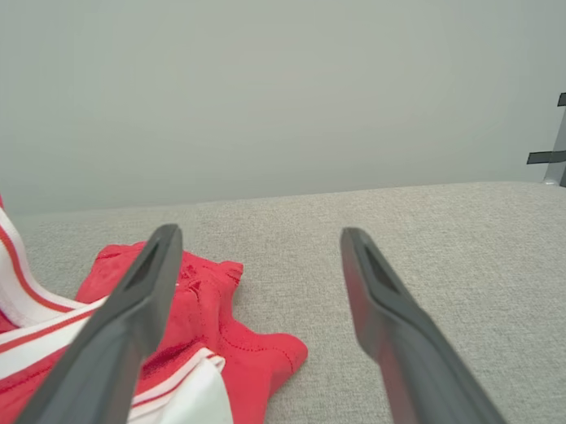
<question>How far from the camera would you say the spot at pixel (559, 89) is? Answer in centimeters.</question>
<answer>Roughly 60.3 centimeters from the viewpoint.</answer>
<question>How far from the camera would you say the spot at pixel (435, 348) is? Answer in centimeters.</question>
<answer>Roughly 7.4 centimeters from the viewpoint.</answer>
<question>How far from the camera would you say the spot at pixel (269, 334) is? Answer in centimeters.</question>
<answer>Roughly 25.5 centimeters from the viewpoint.</answer>
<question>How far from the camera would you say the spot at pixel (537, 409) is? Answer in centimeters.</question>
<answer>Roughly 21.3 centimeters from the viewpoint.</answer>
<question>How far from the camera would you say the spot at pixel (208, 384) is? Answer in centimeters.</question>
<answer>Roughly 15.8 centimeters from the viewpoint.</answer>
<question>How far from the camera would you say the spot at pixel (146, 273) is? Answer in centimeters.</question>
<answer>Roughly 8.9 centimeters from the viewpoint.</answer>
